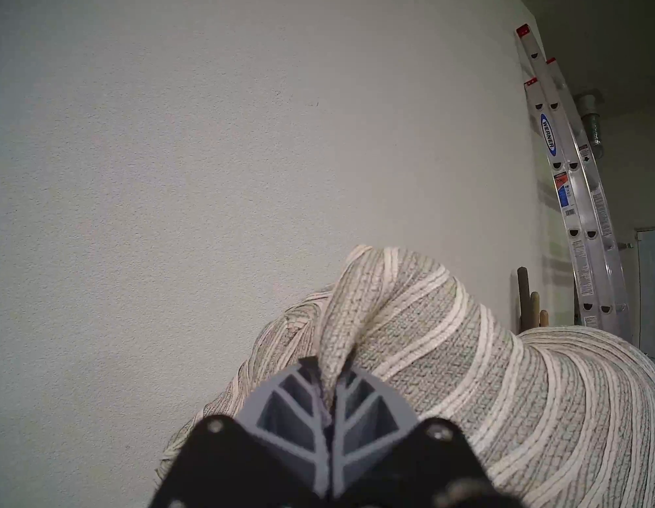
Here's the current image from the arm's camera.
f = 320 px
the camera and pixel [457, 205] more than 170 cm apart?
Nope
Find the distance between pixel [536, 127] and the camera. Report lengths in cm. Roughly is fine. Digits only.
140
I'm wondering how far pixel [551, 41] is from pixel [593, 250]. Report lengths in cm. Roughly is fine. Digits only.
183
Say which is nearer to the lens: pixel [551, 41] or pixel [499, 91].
pixel [499, 91]
